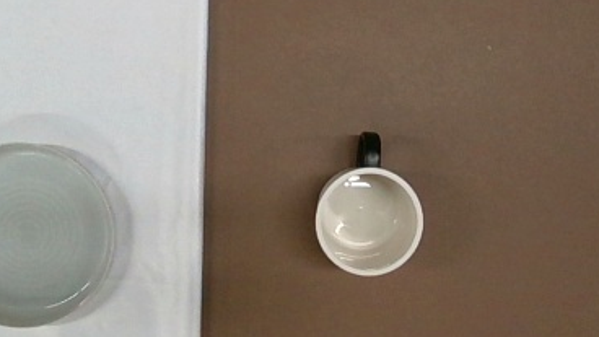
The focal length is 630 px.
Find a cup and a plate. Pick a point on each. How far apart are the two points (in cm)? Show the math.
Cup: at (370, 212), depth ≈ 63.0 cm
Plate: at (20, 220), depth ≈ 62.4 cm
Difference in the image plane ≈ 34.8 cm
Depth difference = 63.0 − 62.4 = 0.6 cm
Total distance = √(difference in the image plane² + depth difference²) = √(34.8² + 0.6²) = 34.8 cm
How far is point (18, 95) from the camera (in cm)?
62.8
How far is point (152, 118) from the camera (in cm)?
63.0
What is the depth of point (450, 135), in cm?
63.4
